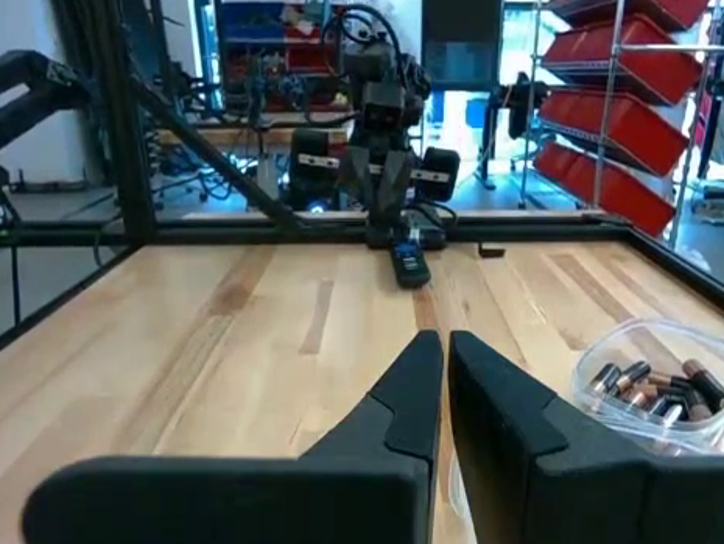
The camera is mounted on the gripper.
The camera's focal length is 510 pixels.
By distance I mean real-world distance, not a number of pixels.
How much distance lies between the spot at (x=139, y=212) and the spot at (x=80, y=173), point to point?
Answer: ~431.3 centimeters
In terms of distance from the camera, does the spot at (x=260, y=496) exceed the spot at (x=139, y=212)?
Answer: no
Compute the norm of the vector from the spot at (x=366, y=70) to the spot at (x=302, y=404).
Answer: ~37.3 centimeters
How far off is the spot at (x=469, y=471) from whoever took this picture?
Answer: ~8.4 centimeters
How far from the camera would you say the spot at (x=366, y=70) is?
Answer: ~57.0 centimeters
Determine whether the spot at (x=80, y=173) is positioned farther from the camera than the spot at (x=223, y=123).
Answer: yes
